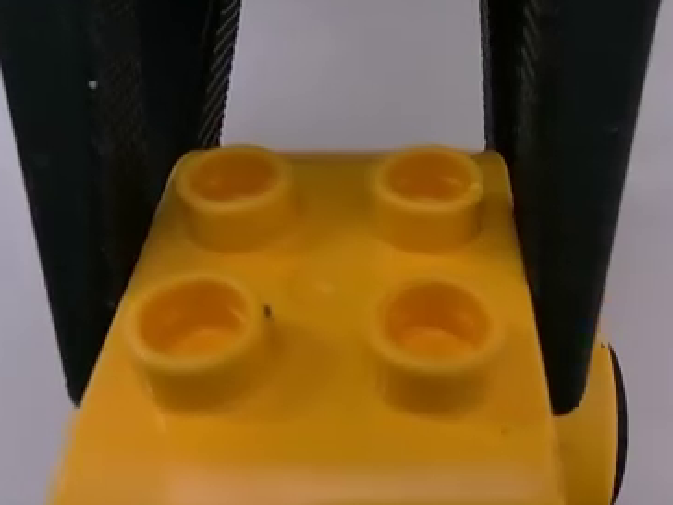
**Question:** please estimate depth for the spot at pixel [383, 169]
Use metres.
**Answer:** 0.064 metres

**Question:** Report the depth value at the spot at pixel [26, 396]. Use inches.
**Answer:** 5.1 inches

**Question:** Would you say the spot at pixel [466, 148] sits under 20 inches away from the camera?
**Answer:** Yes

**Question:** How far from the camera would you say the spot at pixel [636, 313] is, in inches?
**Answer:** 5.3 inches

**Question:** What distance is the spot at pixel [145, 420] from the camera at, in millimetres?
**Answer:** 50 millimetres

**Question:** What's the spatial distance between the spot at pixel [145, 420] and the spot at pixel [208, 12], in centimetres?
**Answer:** 6.4 centimetres

